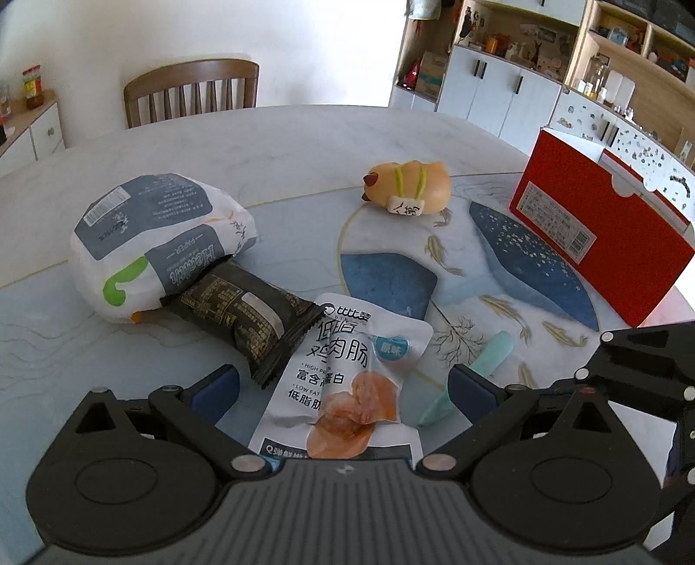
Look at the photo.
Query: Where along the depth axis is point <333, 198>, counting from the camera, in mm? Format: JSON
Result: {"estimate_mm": 289}
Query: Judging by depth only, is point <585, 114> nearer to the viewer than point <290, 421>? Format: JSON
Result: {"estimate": false}
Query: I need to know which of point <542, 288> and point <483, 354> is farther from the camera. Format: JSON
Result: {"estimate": "point <542, 288>"}
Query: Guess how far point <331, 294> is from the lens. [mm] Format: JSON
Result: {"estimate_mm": 198}
